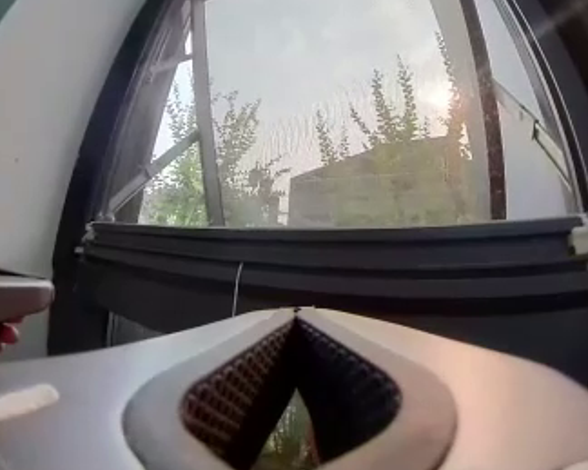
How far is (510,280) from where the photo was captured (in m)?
0.182

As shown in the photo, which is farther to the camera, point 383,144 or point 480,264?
point 383,144

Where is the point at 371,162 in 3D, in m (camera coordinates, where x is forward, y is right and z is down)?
(0.547, 0.161, -0.147)

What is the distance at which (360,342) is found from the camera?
8.8cm

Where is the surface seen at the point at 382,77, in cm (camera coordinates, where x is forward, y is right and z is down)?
(49.1, 18.4, -31.8)

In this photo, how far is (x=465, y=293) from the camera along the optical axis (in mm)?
194

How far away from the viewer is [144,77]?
492 millimetres

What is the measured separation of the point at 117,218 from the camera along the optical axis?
50.0 centimetres

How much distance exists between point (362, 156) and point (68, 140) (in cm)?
57.4

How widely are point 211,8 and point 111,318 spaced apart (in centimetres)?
79.7

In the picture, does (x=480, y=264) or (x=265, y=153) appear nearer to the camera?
(x=480, y=264)

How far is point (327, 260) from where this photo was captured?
0.793 ft

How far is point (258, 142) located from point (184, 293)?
44.4 centimetres

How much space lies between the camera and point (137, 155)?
53.2 cm

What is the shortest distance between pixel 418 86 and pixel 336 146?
8.35 inches

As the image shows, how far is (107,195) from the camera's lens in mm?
457

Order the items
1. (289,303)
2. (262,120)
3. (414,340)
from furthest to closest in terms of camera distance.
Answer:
(262,120) > (289,303) > (414,340)

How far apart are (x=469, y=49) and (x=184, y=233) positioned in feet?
1.933

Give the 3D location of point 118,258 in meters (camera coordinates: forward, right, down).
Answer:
(0.362, -0.247, 0.042)

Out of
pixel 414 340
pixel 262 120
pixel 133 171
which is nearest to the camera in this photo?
pixel 414 340

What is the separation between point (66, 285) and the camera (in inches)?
16.15

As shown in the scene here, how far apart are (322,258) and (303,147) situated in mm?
417

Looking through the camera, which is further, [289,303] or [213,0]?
[213,0]
